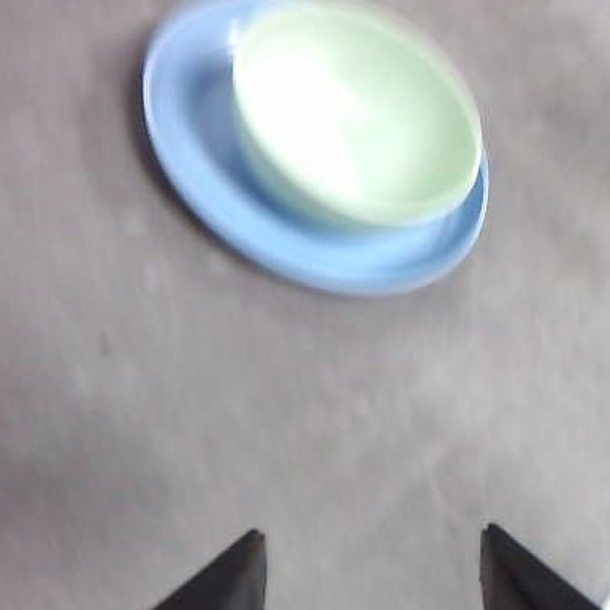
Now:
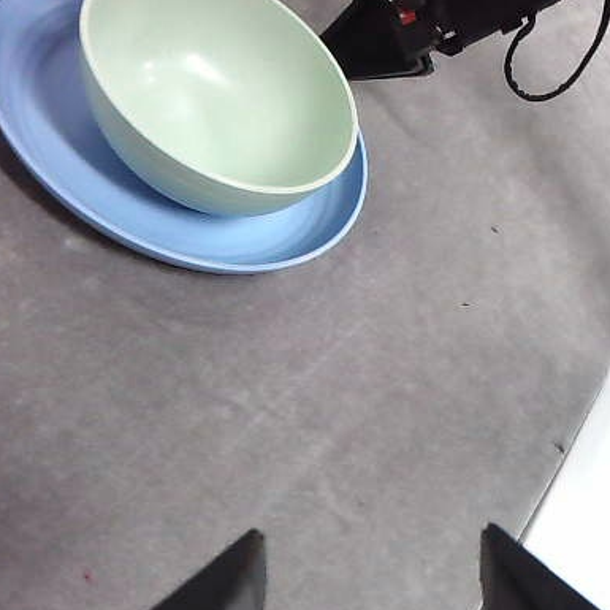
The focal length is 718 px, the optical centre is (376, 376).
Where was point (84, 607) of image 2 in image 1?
hidden
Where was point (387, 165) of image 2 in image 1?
[507, 179]
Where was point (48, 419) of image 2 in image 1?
[194, 421]
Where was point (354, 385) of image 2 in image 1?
[467, 397]
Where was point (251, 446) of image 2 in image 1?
[369, 452]
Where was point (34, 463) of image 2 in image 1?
[181, 460]
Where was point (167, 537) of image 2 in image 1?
[292, 533]
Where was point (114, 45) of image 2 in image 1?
[258, 77]
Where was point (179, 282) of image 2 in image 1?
[309, 297]
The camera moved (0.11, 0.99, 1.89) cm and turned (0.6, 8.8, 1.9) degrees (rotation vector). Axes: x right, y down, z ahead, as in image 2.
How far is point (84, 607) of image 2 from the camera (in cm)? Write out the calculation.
Match in image 1: hidden, so can't triangulate
Estimated depth ~ 26.9 cm
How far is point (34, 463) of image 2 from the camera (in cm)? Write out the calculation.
Match in image 1: (181, 460)
Lens distortion: small
Corrected for the turn = (181, 460) rotated by (-0.6, -8.8, -1.9) degrees = (59, 481)
Parallax in x = 59 - 34 = 25 px
Pixels from centre = 59 - 376 = -317 px
Depth = (focal length * move right - pixels from centre * move ahead) / parallax = (718 * 0.11 - (-317) * 1.89) / 25 = (78.98 - (-599.13)) / 25 = 678.11 / 25 = 27.1 cm
